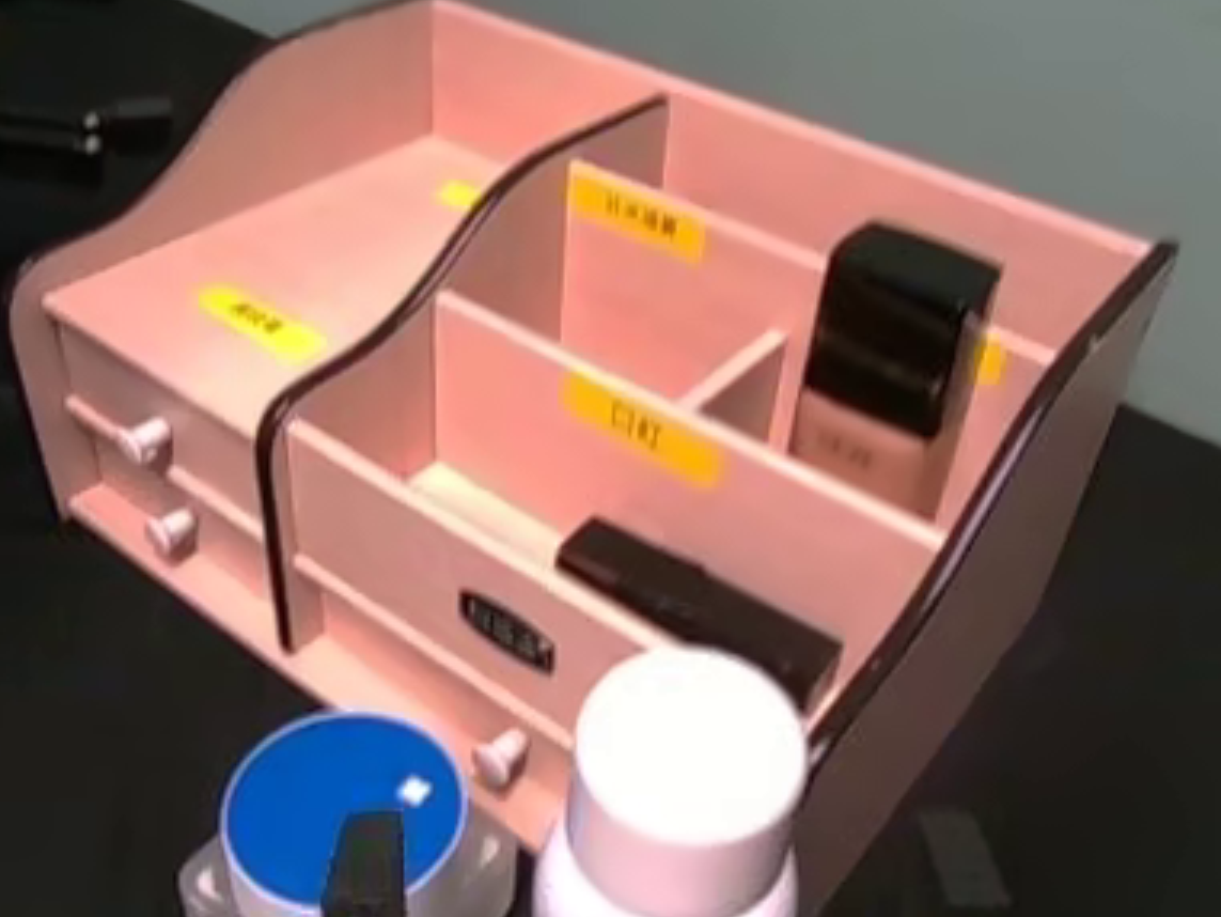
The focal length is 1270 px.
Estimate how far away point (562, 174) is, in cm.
38.2
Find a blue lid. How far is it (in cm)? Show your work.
Location: (334, 767)
Edge pixels: (223, 830), (462, 783)
Apparent size = √((462 - 223)² + (830 - 783)²) = 244 px
True size ≈ 5.2 cm
Depth = focal length × true size / apparent size = 1270 × 5.2 / 244 = 27.1 cm
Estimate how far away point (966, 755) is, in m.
0.370
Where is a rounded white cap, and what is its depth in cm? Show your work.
Location: (690, 755)
Edge pixels: (574, 767), (795, 804)
Apparent size = √((795 - 574)² + (804 - 767)²) = 224 px
True size ≈ 3.2 cm
Depth = focal length × true size / apparent size = 1270 × 3.2 / 224 = 18.1 cm
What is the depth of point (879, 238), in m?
0.310
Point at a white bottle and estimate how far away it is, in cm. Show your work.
Location: (661, 899)
Edge pixels: (535, 879), (797, 898)
Apparent size = √((797 - 535)² + (898 - 879)²) = 263 px
True size ≈ 4.1 cm
Depth = focal length × true size / apparent size = 1270 × 4.1 / 263 = 19.8 cm
